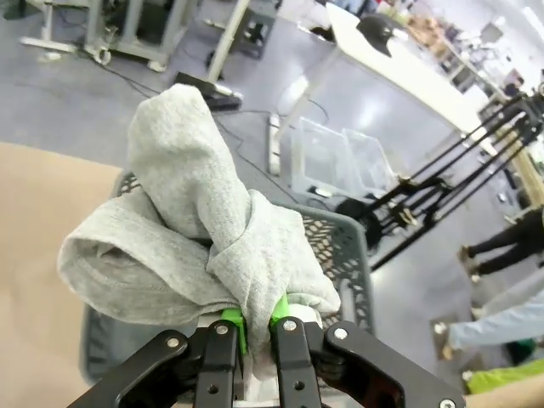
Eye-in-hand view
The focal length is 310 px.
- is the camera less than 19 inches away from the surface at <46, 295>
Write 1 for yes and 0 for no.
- 1
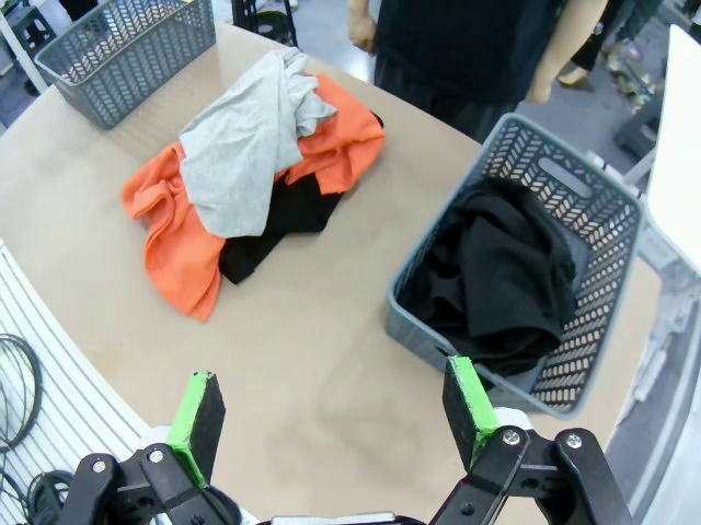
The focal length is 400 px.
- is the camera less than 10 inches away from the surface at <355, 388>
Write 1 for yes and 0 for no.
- 0
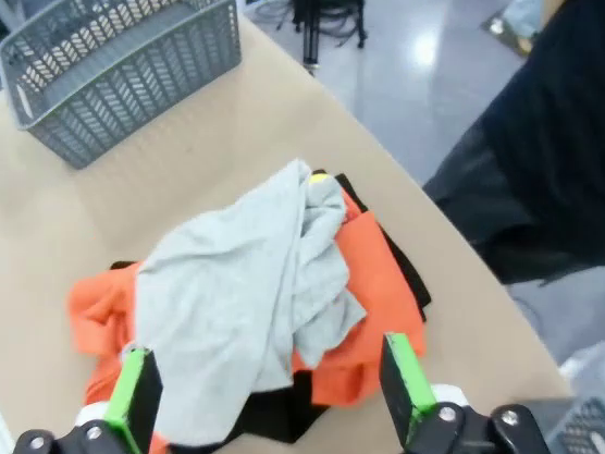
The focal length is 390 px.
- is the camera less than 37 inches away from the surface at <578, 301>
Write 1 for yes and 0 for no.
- 0
